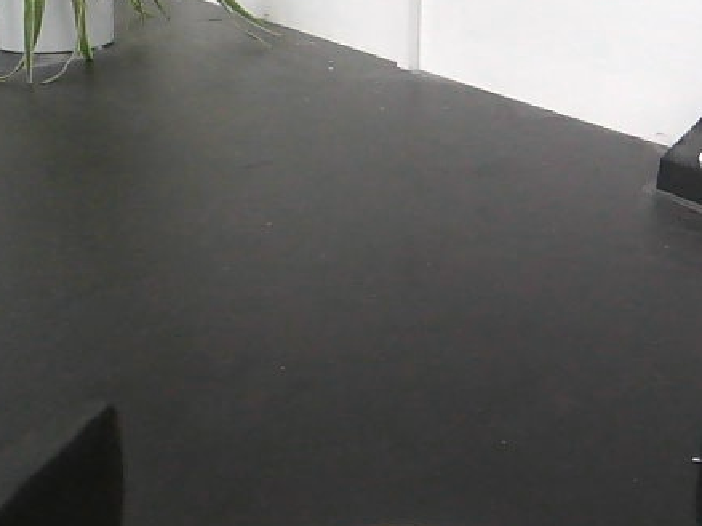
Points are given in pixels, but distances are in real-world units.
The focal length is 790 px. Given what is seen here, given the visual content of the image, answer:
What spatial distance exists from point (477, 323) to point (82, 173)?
355mm

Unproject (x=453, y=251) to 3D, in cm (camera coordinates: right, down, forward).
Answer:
(6.1, -0.7, 46.1)

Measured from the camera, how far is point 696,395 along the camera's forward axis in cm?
32.3

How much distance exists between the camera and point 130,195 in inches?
21.97

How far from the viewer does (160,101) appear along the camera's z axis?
79.2 cm

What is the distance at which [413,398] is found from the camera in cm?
33.0

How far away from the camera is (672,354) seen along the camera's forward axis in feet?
1.158

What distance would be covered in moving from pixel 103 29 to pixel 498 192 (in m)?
0.680

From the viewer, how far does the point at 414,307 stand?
1.318 ft

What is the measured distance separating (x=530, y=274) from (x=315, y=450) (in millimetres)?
184

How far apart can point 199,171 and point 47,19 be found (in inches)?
19.73

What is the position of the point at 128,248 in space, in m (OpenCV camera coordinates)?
(-0.131, -0.008, 0.479)

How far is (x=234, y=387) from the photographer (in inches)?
13.54

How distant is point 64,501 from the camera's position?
9.8 cm

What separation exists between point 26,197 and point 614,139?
0.460 meters

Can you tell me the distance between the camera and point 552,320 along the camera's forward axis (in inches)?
15.17

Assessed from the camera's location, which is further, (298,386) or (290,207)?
(290,207)

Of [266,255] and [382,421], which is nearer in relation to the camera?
[382,421]

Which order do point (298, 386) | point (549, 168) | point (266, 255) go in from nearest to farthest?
point (298, 386)
point (266, 255)
point (549, 168)

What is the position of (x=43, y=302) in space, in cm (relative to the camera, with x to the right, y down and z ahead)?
(-15.7, 2.1, 42.1)

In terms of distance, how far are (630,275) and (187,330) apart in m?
0.239

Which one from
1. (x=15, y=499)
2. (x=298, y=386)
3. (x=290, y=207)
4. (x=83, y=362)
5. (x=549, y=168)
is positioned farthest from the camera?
(x=549, y=168)

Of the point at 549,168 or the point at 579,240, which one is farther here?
the point at 549,168
